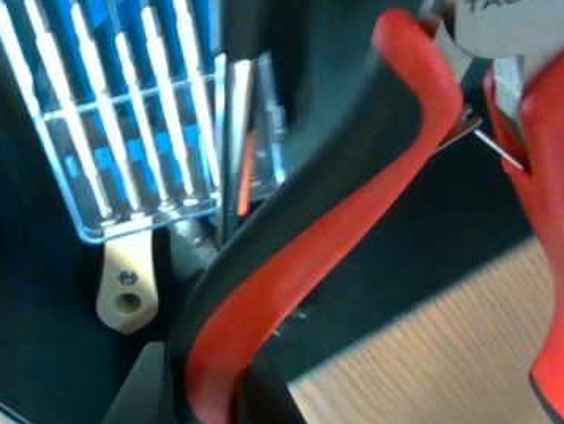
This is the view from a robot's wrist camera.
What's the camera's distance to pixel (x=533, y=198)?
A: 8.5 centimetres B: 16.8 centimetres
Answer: A
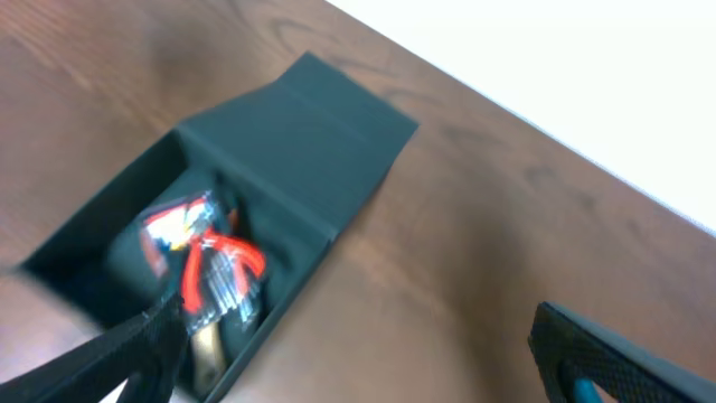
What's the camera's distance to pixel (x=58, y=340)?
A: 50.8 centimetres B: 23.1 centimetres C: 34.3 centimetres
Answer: C
